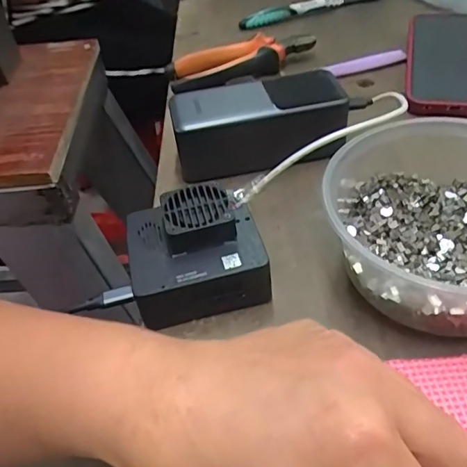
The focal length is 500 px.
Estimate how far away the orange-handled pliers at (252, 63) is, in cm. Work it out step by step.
Opposite edges: (173, 73), (315, 43)
Physical size across the view ≈ 14.8 cm
Size in the image = sqrt((315 - 173)^2 + (73 - 43)^2) = 145 px
Depth = focal length * physical size / size in the image = 500 * 14.8 / 145 = 51.0 cm
